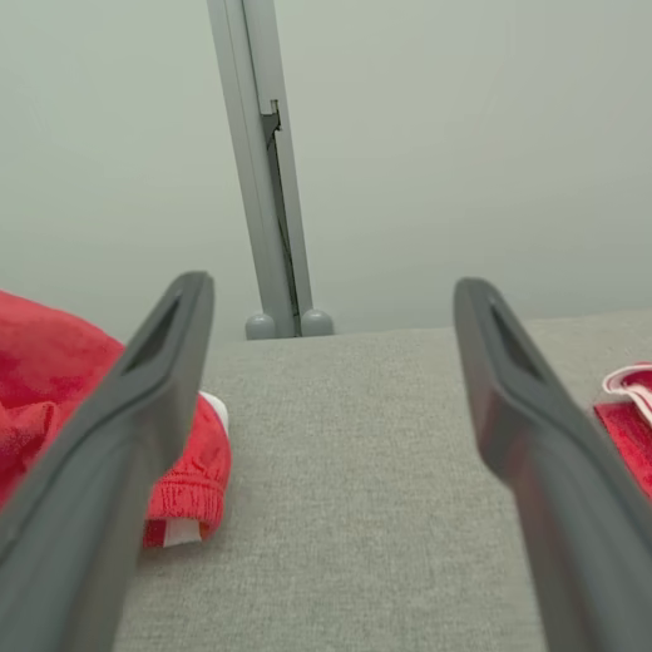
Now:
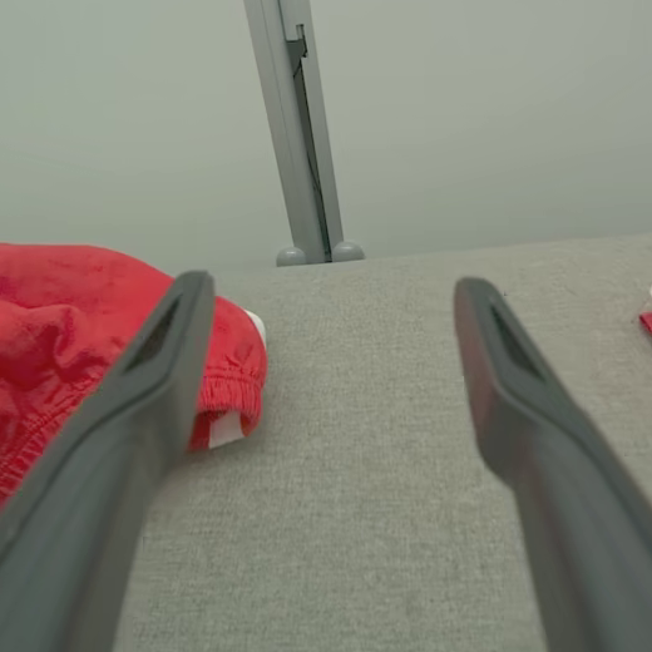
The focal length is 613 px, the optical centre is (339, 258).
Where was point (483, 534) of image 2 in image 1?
[434, 641]
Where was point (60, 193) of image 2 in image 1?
[29, 255]
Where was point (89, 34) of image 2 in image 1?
[66, 102]
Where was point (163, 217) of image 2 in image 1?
[132, 281]
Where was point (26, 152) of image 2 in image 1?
out of view
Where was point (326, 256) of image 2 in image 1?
[295, 325]
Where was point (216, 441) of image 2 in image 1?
[171, 541]
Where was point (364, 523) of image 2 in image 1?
[316, 628]
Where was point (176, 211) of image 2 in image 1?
[145, 275]
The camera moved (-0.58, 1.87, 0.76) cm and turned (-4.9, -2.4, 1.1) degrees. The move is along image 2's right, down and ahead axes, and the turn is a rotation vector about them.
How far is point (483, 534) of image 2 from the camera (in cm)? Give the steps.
Same point in image 1: (434, 641)
Lens distortion: too large to triangulate
Depth by eye ≈ 22.0 cm
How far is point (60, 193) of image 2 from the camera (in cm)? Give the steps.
Same point in image 1: (29, 255)
Lens distortion: small
With the camera's turn undone = (29, 255) rotated by (4.9, 2.4, -1.1) degrees = (59, 209)
Parallax in y = 209 − 193 = 16 px
Pixels from centre = 209 − 258 = -49 px
Depth = (focal length × move down − pixels from centre × move ahead) ÷ parallax = (613 × 1.87 − (-49) × 0.76) ÷ 16 = (1146.31 − (-37.24)) ÷ 16 = 1183.55 ÷ 16 = 74.0 cm
